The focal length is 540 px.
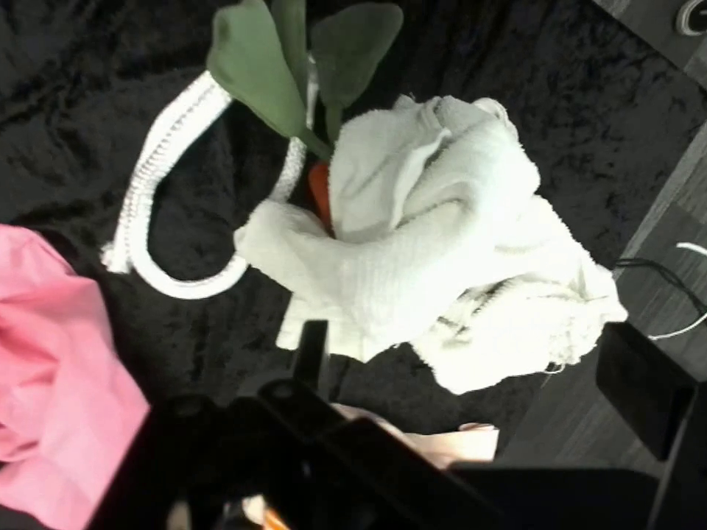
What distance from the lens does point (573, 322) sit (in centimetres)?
44.9

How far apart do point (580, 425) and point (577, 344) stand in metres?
1.593

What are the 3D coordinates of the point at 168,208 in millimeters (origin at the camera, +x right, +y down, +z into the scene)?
(-135, -41, 399)

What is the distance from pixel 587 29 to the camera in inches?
17.01

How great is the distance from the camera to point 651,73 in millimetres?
460

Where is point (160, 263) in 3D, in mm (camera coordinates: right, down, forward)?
(-145, -1, 410)

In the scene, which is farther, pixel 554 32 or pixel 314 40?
pixel 554 32

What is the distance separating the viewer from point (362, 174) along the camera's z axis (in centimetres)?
32.8

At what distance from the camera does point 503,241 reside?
434mm

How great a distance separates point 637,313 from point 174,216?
5.701 feet

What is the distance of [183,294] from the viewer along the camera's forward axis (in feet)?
1.349

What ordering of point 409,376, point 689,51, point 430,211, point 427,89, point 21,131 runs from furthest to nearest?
point 689,51 → point 409,376 → point 427,89 → point 21,131 → point 430,211

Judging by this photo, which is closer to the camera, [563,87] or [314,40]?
[314,40]

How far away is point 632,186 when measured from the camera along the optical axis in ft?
1.620

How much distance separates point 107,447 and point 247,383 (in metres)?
0.122

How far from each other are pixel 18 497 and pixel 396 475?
1.404ft

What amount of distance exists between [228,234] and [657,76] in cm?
38.7

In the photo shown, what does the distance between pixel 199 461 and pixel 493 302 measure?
366 mm

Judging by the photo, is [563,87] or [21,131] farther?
[563,87]

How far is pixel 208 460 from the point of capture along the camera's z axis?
99 millimetres

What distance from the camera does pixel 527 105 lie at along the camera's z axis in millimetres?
441

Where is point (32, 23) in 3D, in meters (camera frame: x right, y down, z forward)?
(-0.200, -0.151, 0.343)

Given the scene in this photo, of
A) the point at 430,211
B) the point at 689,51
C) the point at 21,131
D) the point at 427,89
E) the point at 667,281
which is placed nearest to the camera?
the point at 430,211
